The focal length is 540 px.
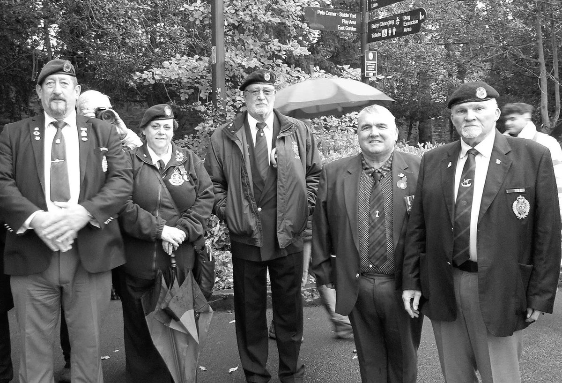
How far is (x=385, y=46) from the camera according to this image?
1597 centimetres

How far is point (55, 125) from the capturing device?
334 centimetres

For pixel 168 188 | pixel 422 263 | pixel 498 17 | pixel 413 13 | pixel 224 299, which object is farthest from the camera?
pixel 498 17

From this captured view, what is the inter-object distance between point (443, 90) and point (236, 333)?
1457 cm

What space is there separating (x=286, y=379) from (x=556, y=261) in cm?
209

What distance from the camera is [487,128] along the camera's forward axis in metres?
2.79

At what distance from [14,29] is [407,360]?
33.9 feet

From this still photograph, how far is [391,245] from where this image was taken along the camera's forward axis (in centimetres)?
316

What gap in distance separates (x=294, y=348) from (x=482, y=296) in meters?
1.65

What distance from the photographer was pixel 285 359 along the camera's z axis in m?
3.90

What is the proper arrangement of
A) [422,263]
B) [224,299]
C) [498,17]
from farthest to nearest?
[498,17] > [224,299] > [422,263]

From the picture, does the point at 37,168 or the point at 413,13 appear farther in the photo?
the point at 413,13

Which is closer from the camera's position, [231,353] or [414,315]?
[414,315]

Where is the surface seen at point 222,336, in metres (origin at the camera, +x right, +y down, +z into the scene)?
(-0.54, 1.35, 5.02)

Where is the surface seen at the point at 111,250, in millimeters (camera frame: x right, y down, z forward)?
(-1075, 371, 3402)

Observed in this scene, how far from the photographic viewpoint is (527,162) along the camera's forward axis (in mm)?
2709

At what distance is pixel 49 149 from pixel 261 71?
1.57m

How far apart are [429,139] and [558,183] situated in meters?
14.1

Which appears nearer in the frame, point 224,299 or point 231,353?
point 231,353

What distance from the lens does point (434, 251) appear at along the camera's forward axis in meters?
2.89

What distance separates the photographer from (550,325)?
5016 millimetres

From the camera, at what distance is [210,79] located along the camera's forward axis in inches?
351

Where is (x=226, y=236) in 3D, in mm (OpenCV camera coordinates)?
(-640, 533, 6297)
